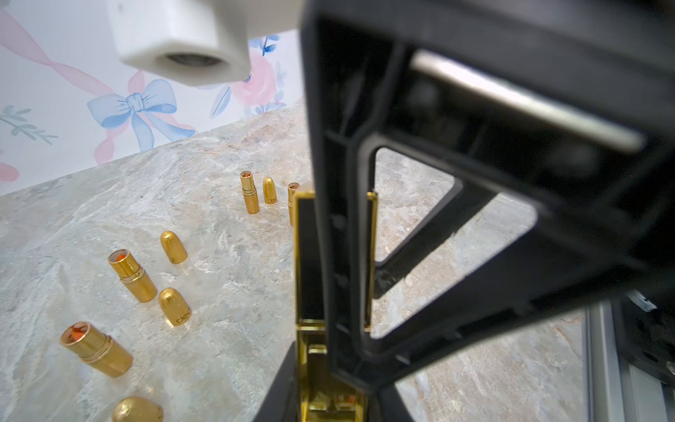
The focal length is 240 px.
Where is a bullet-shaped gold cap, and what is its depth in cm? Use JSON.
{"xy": [172, 245], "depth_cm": 27.3}
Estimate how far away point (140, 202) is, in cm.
36.6
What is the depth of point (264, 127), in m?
0.592
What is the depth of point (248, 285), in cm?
27.1
